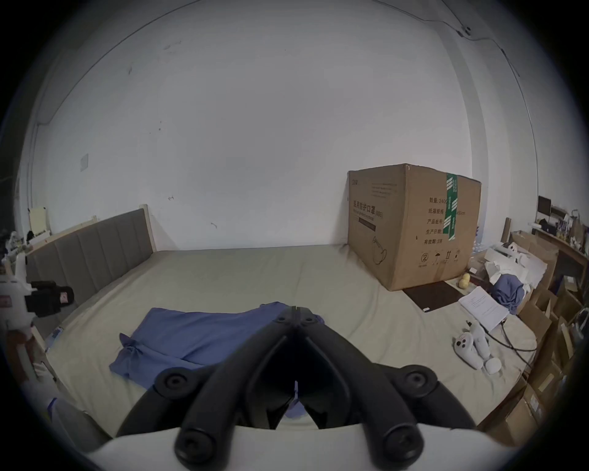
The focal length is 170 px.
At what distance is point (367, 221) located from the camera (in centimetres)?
84.0

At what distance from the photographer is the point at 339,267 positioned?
0.842 metres

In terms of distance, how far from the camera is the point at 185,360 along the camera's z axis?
1.061 feet

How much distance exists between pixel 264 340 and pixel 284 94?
49.92 inches

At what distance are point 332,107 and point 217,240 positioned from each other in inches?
47.36

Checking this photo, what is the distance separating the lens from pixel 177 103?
0.835 metres

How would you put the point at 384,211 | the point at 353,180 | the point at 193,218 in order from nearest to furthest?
the point at 384,211 < the point at 353,180 < the point at 193,218

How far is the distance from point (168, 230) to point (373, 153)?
5.228 ft

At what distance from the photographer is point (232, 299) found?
0.613 metres

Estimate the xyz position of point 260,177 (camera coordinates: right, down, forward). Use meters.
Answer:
(-0.211, -0.373, 1.054)

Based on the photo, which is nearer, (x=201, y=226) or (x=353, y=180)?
(x=353, y=180)

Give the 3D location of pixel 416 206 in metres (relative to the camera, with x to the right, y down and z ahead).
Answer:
(0.439, -0.105, 0.521)

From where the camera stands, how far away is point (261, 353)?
6.4 cm

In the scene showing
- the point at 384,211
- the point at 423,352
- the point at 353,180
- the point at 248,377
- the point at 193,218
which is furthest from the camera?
the point at 193,218

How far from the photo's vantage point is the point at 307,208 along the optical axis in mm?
1130

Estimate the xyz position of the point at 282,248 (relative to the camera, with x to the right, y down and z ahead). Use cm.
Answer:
(-7.8, 8.0, 113.4)

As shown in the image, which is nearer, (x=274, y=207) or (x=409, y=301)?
(x=409, y=301)

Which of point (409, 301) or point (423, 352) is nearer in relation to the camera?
point (423, 352)

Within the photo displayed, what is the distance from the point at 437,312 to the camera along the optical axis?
445 mm

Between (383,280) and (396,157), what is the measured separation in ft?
3.012

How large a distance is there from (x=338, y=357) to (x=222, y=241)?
1217 millimetres

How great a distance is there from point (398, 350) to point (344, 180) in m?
1.002

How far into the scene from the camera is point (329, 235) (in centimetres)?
119.1
